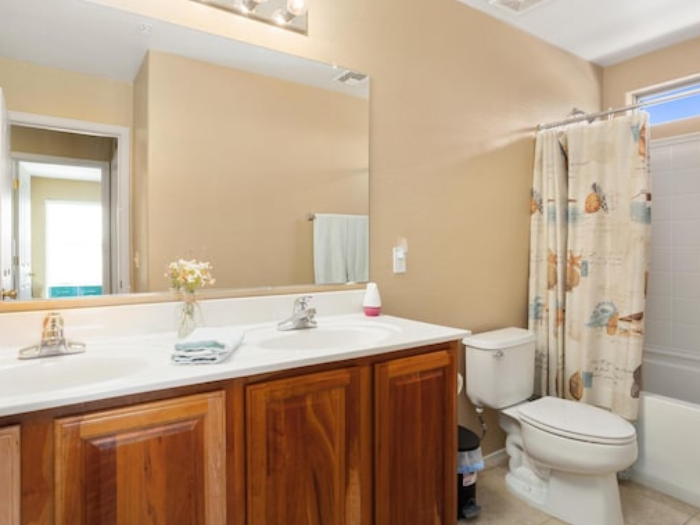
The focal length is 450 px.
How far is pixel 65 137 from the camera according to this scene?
143cm

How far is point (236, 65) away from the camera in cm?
169

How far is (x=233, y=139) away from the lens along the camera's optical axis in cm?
169

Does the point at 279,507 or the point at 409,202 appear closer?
the point at 279,507

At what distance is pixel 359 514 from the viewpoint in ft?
4.35

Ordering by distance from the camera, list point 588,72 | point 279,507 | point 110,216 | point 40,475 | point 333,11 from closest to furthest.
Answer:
point 40,475 < point 279,507 < point 110,216 < point 333,11 < point 588,72

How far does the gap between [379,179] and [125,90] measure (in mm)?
1035

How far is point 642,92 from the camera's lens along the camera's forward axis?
294 centimetres

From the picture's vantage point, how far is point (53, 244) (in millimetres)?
1418

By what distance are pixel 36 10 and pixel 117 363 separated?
1.09 m

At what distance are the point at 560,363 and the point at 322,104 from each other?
187 centimetres

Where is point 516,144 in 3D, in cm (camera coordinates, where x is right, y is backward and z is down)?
(97, -256, -68)

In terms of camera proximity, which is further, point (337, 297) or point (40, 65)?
point (337, 297)

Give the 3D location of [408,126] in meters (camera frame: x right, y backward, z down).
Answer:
(0.28, -2.12, -0.65)

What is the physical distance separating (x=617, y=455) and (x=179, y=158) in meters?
2.05

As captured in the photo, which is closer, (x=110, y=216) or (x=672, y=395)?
(x=110, y=216)

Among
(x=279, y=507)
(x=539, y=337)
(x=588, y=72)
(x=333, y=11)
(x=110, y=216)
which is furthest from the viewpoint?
(x=588, y=72)

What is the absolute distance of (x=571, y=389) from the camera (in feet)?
7.85

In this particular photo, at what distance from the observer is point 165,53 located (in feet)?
5.16

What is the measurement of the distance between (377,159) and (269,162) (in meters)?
0.51

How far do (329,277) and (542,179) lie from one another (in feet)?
4.88

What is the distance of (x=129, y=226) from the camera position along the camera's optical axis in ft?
4.98

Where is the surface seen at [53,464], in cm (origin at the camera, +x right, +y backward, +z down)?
(-60, -92, 41)
